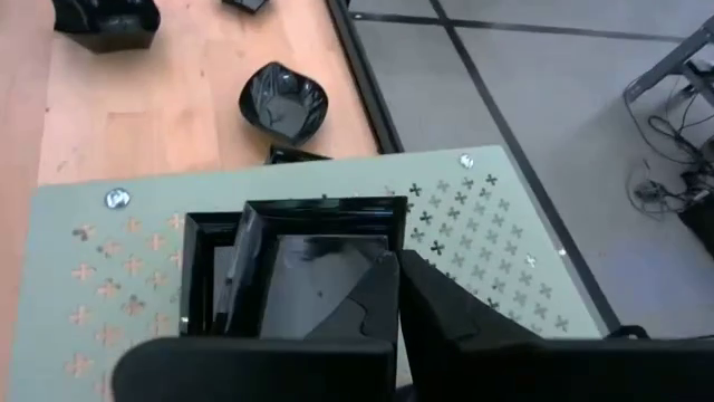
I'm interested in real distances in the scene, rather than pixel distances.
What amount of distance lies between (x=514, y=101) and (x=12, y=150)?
2031mm

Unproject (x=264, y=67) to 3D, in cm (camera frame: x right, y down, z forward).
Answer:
(-9.6, -14.0, 37.3)

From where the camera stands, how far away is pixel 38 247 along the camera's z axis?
0.432ft

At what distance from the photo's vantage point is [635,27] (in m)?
2.730

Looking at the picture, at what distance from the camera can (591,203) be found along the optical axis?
5.520ft

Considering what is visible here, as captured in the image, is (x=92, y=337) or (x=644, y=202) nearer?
(x=92, y=337)

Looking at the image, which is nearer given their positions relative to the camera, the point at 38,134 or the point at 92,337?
the point at 92,337

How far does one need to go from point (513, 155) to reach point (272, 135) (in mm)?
1593

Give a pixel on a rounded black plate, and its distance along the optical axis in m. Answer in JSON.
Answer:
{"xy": [285, 103], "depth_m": 0.362}

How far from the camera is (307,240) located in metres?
0.133

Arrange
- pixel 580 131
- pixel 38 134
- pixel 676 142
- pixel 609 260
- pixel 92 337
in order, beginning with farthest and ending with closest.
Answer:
1. pixel 676 142
2. pixel 580 131
3. pixel 609 260
4. pixel 38 134
5. pixel 92 337

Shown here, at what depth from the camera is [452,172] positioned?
20.0cm

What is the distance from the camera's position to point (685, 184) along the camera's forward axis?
6.348 feet

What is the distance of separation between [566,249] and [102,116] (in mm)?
1641

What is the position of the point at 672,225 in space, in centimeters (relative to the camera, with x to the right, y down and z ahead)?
(153.6, 10.4, 175.4)

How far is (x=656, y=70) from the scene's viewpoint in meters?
2.111

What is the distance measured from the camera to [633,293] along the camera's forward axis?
4.867ft

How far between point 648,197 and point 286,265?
7.384 ft

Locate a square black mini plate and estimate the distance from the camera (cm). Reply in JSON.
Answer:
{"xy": [324, 280], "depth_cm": 12.8}
